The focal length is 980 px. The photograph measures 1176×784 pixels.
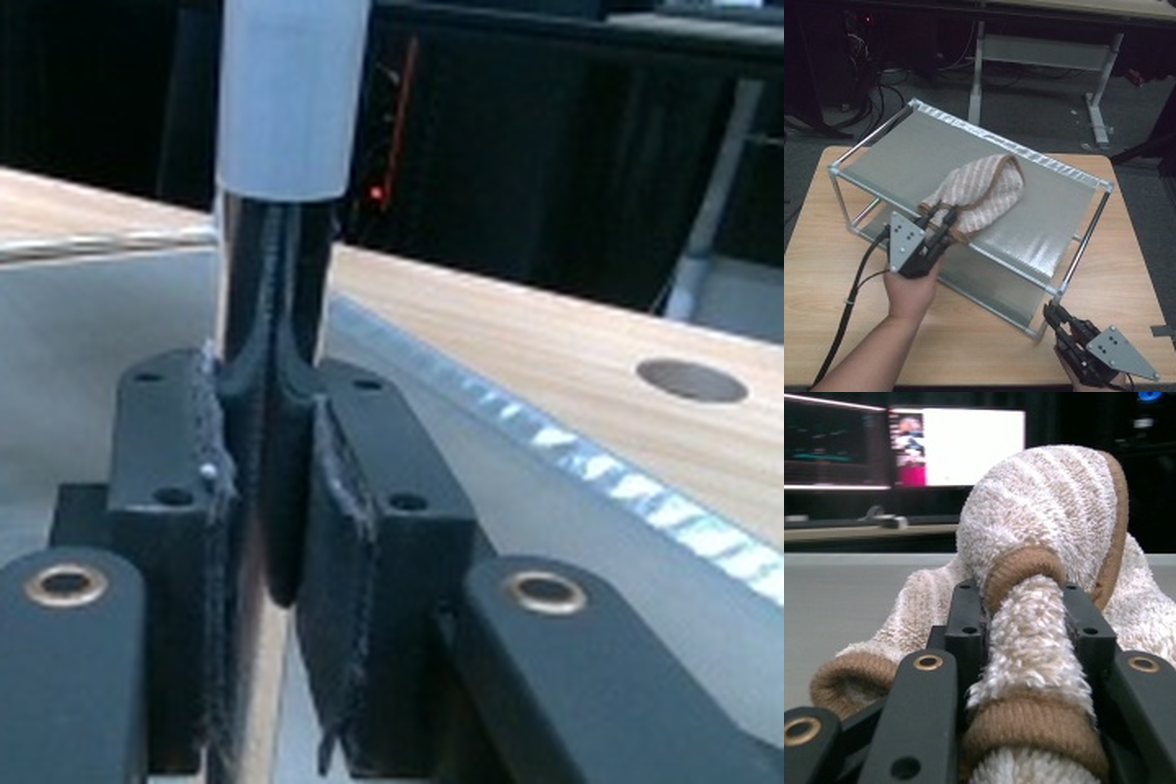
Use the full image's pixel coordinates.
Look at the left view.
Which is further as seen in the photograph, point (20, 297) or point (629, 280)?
point (629, 280)

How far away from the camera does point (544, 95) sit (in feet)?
5.595

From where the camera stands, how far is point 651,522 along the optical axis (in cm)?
38.3

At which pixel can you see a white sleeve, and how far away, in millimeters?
[297,38], 82 millimeters

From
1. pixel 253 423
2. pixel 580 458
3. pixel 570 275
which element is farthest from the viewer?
pixel 570 275

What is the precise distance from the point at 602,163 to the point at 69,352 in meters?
1.533

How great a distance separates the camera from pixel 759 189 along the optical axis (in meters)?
1.813

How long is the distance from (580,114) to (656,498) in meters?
1.429

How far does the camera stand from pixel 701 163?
1802mm

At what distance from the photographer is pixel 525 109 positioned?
174.4cm

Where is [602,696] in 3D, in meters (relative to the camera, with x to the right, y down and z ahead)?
(0.013, 0.019, 0.066)

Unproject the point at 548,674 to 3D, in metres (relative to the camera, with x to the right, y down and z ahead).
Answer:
(0.010, 0.018, 0.067)

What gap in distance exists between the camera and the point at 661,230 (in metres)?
1.871

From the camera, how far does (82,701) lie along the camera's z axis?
0.058 m

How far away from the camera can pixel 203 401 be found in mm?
92

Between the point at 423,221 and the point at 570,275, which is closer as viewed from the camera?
the point at 570,275

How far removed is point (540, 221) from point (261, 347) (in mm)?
1695

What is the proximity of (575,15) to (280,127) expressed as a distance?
5.142ft
